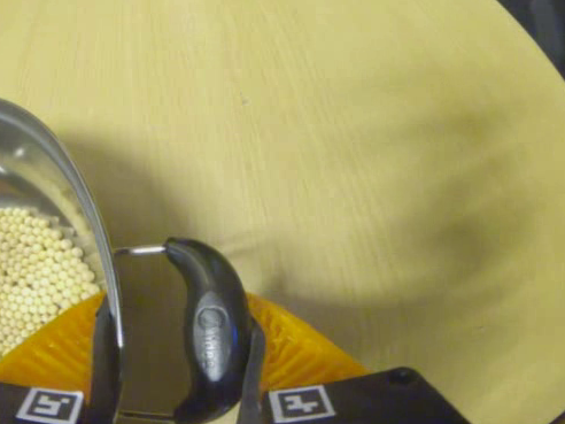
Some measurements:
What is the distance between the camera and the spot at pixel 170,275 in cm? About 18.7 cm
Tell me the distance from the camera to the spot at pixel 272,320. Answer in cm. About 12.9 cm
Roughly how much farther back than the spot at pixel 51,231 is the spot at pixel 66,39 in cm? About 6.0 cm
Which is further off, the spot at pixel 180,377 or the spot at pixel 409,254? The spot at pixel 409,254
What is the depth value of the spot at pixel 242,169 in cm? About 21.1 cm
